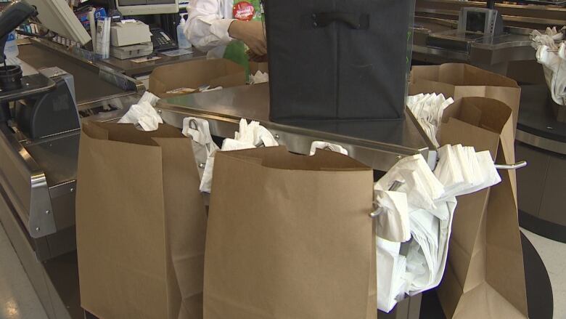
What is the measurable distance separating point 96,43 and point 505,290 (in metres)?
3.18

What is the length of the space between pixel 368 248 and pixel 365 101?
404 millimetres

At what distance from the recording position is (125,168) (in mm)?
880

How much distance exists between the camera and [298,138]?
1.03 metres

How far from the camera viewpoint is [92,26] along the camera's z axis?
329 cm

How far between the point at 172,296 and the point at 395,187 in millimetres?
514

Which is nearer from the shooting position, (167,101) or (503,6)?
(167,101)

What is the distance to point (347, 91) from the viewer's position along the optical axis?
102 centimetres

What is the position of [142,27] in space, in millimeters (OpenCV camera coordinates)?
(-1027, -966, 3303)

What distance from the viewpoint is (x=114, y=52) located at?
11.0ft

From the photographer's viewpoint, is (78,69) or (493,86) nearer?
(493,86)

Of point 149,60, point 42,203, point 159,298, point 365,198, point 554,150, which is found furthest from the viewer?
point 149,60

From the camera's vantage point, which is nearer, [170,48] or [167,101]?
[167,101]

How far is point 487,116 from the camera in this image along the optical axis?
3.46 feet

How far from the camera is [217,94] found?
52.7 inches

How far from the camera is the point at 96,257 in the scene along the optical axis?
991 millimetres

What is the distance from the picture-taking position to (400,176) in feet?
2.64

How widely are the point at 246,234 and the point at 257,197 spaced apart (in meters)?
0.08

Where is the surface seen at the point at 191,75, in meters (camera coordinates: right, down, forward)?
(-0.34, -0.31, 1.69)

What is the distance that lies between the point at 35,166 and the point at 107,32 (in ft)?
7.47

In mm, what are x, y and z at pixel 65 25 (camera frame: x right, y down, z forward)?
(-978, -601, 2033)

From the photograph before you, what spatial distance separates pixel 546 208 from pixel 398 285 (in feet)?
6.49

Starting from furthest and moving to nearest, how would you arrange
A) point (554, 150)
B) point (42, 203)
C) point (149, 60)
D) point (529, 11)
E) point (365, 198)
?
point (529, 11) → point (149, 60) → point (554, 150) → point (42, 203) → point (365, 198)
